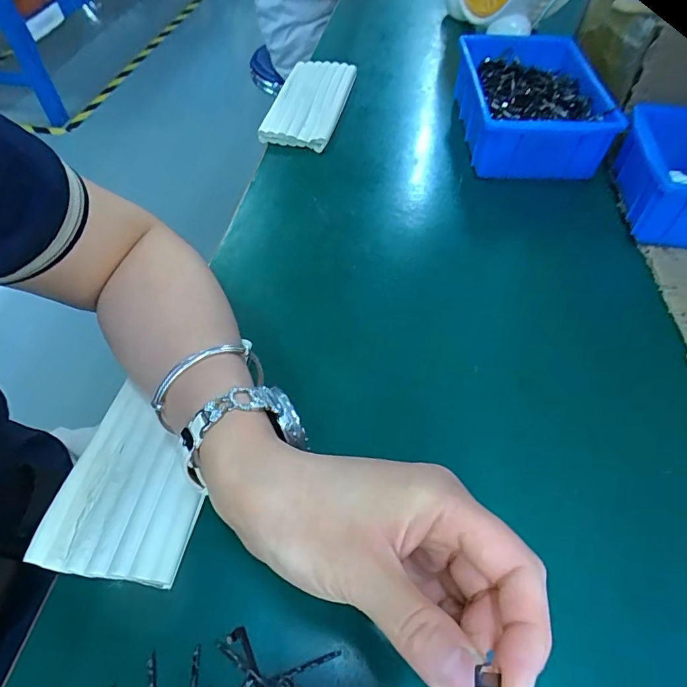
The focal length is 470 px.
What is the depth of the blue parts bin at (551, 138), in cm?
49.3
